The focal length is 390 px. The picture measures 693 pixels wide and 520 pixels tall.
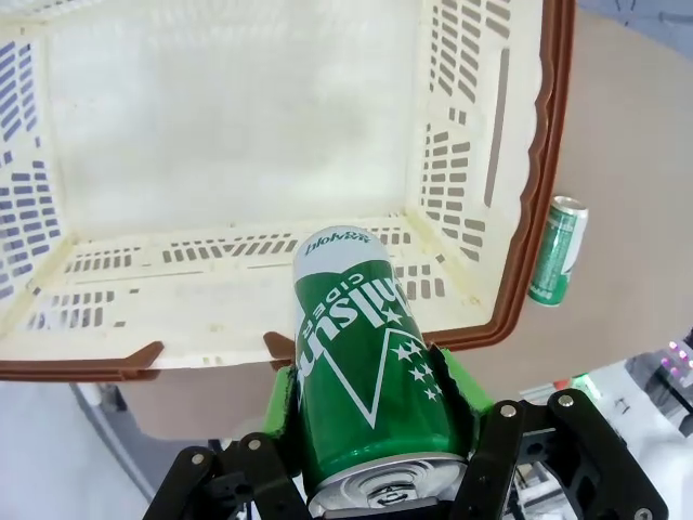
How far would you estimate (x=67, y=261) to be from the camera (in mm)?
317

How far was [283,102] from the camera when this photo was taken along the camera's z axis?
0.33m

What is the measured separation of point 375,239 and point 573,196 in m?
0.38

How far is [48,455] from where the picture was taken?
3.863 feet

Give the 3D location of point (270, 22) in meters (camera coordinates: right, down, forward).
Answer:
(-0.068, -0.213, 0.292)

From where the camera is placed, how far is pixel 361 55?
1.054ft

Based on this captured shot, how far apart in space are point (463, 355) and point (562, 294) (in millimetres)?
168

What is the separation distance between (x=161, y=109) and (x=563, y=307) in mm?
583

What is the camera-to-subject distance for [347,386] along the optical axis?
4.57 inches

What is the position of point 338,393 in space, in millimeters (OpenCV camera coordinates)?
(-3, 39, 115)

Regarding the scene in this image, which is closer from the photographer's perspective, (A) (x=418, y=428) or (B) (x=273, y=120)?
(A) (x=418, y=428)

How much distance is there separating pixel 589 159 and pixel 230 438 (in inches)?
25.11

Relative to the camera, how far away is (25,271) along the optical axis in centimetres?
25.7

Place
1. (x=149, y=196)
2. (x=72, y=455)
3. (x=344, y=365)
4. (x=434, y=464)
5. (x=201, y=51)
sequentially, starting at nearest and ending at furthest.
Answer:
1. (x=434, y=464)
2. (x=344, y=365)
3. (x=201, y=51)
4. (x=149, y=196)
5. (x=72, y=455)

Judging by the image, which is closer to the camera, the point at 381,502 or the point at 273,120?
the point at 381,502

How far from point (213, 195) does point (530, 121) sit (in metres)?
0.29

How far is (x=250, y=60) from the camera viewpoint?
30.7cm

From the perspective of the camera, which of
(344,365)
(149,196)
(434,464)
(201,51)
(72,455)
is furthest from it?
(72,455)

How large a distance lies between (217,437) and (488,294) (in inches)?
18.85

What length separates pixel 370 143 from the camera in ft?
1.20

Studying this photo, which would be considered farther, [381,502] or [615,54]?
[615,54]

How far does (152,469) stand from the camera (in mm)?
1908

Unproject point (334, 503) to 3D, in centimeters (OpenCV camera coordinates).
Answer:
(-0.4, 6.9, 10.1)
